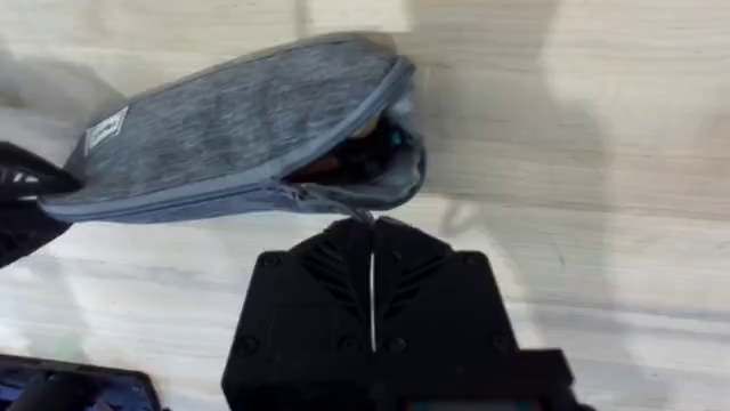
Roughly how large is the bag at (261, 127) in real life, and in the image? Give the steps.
Actual span: about 20.3 cm
Edge pixels: (84, 135), (409, 122)
Apparent span = sqrt((409 - 84)^2 + (135 - 122)^2) = 325 px
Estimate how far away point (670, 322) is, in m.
0.326
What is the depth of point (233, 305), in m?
0.377
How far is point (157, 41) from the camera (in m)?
0.265
